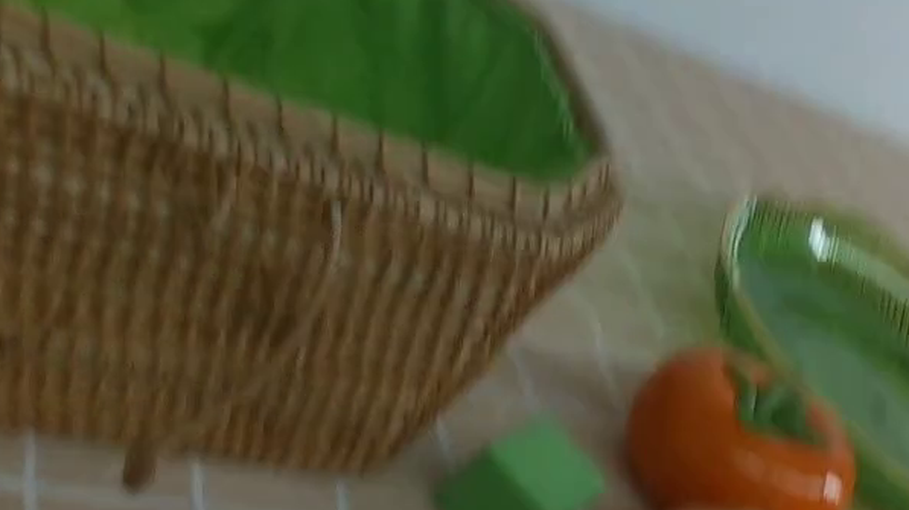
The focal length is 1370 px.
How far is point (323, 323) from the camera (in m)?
0.363
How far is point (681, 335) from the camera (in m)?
0.641
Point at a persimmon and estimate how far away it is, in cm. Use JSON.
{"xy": [737, 445], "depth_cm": 50.7}
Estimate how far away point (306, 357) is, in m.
0.372
